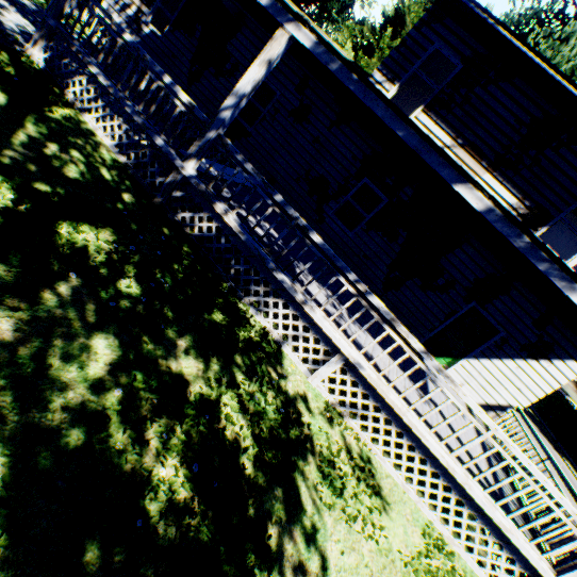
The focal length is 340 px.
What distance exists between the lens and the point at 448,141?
9771 mm

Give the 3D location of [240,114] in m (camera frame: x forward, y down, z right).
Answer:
(11.79, -6.18, -1.74)

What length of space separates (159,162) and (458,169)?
242 inches

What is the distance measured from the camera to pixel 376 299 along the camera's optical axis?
6.21 m

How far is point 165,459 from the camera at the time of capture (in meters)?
3.53

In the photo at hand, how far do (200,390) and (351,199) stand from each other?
8.20m

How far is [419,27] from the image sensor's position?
953 centimetres

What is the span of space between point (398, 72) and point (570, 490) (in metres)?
10.9

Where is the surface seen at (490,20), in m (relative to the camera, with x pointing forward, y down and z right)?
(8.04, -6.37, 4.77)

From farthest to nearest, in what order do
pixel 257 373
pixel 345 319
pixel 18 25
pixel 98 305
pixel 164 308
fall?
pixel 18 25
pixel 345 319
pixel 257 373
pixel 164 308
pixel 98 305

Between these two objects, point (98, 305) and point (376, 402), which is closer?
point (98, 305)

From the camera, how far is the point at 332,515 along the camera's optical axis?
4.77 m

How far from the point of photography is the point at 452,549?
253 inches

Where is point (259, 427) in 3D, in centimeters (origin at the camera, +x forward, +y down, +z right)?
(489, 196, -43)

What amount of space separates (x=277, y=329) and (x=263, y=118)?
25.4 feet

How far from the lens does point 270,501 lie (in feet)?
13.7

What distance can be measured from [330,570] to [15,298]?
468 centimetres

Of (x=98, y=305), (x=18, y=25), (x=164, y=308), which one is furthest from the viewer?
(x=18, y=25)

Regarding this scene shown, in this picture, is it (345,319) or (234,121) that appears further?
(234,121)

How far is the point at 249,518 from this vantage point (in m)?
3.80

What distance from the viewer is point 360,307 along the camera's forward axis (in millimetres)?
9683

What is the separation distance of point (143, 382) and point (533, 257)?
5.79m

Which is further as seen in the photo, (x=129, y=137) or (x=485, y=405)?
(x=485, y=405)
